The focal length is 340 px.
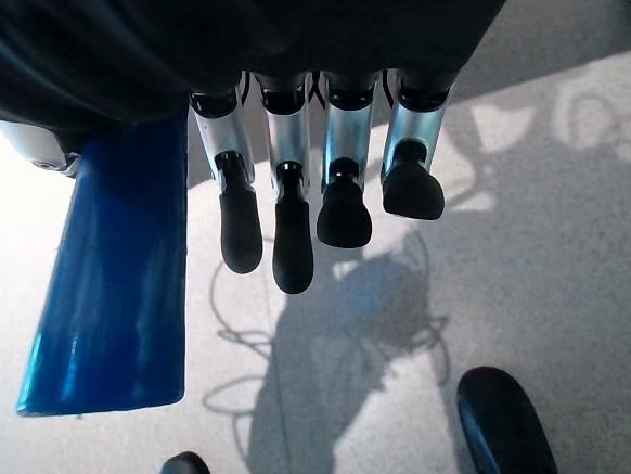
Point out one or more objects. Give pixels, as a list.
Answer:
- blue handle (116, 294)

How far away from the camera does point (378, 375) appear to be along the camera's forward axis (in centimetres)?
46.1

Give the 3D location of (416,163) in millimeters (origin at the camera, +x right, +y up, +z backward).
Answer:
(37, 27, -130)

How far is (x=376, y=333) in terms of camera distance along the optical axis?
1.567 ft

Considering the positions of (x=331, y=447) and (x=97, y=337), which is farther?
(x=331, y=447)

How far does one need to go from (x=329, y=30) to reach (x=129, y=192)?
63 millimetres

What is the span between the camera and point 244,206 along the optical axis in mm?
137

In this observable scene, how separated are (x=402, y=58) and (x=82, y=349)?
0.313ft

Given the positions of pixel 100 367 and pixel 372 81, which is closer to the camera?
pixel 100 367

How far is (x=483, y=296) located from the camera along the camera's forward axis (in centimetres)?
46.7

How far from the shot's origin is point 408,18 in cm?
6.7

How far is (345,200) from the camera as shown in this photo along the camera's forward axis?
5.29 inches

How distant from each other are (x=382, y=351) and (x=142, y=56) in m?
0.469

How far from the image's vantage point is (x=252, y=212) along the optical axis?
13.8 cm

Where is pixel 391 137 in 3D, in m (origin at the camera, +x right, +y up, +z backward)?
(0.029, 0.038, -0.134)

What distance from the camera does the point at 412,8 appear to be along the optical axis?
0.065 m

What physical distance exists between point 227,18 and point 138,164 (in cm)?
5.3

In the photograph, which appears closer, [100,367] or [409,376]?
[100,367]
